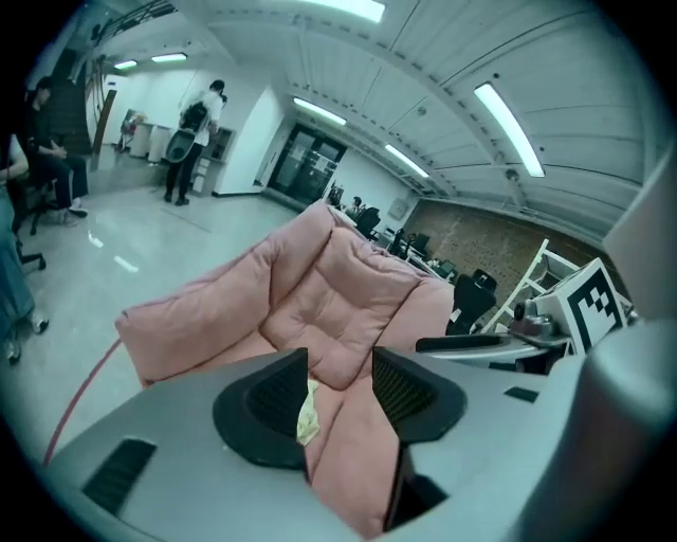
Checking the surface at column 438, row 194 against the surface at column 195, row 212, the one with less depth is the surface at column 195, row 212.
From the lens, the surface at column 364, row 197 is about 4.7 m away.
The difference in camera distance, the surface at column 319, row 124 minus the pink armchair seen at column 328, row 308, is 3.0 m.
